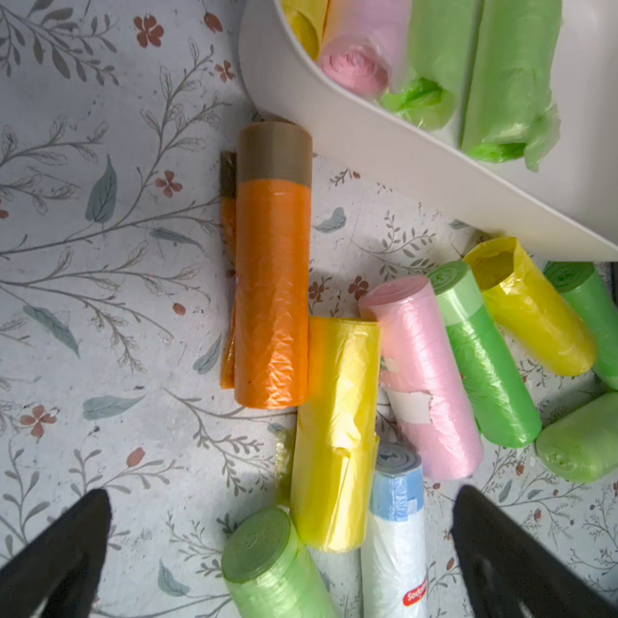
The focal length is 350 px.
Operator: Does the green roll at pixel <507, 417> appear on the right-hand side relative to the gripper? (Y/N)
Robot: Y
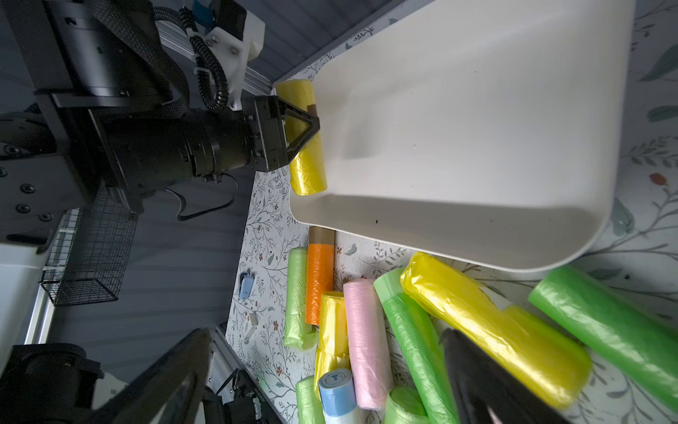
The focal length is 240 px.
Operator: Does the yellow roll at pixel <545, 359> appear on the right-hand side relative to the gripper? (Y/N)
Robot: Y
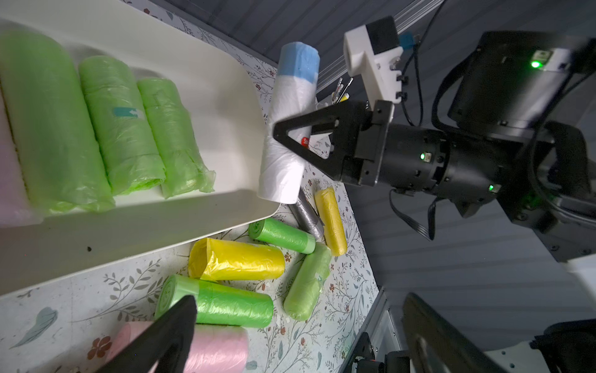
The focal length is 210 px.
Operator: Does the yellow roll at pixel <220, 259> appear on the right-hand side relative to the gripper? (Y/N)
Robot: N
